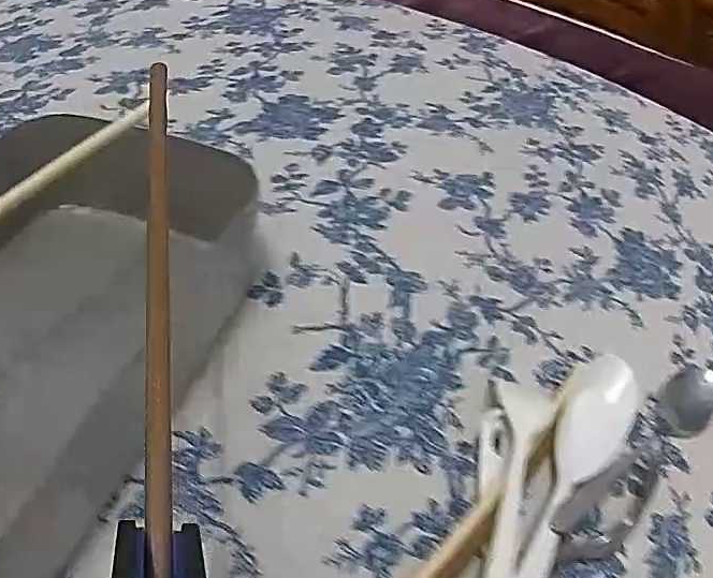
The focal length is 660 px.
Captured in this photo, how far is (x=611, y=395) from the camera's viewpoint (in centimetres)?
26.2

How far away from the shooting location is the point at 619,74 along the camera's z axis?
91.1cm

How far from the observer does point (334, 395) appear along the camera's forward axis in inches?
10.08

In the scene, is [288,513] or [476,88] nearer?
[288,513]

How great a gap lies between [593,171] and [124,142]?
12.10 inches

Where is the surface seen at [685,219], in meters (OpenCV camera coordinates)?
(0.233, -0.054, 0.419)

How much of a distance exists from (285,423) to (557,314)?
6.03 inches

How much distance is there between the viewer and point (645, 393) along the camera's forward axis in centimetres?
29.3

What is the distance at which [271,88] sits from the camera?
43.1 centimetres

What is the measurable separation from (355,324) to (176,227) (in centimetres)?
9.5

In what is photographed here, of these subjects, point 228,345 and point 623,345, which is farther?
point 623,345

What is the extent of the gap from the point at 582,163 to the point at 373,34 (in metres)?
0.21

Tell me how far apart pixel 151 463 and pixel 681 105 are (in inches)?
39.20

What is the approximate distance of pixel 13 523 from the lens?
0.471 feet

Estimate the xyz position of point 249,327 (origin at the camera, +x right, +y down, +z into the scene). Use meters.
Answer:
(-0.044, 0.016, 0.272)

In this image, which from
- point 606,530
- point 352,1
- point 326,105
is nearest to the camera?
point 606,530

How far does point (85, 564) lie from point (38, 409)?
0.07 meters

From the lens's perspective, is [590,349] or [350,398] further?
[590,349]

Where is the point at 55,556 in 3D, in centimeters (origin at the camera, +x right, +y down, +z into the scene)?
(-8.8, 8.0, 17.1)

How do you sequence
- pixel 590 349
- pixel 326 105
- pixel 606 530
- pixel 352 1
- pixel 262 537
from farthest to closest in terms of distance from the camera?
1. pixel 352 1
2. pixel 326 105
3. pixel 590 349
4. pixel 606 530
5. pixel 262 537

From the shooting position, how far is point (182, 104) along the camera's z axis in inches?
15.76

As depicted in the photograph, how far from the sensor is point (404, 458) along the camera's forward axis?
0.24 metres

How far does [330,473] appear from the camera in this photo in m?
0.23
